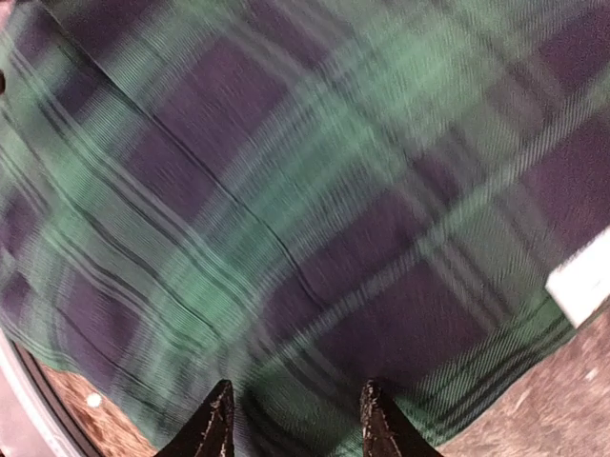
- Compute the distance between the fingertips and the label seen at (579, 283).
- 4.0 in
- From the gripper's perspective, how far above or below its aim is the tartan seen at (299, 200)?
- up by 2.0 in
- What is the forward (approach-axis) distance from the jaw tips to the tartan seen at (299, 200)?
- 1.4 in
